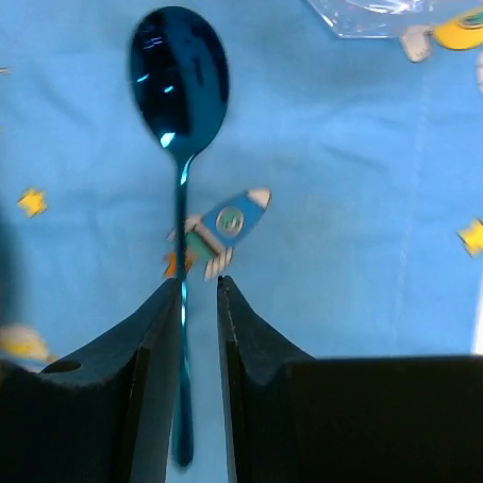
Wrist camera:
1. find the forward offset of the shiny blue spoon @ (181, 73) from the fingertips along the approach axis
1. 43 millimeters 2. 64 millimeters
2. 64 millimeters
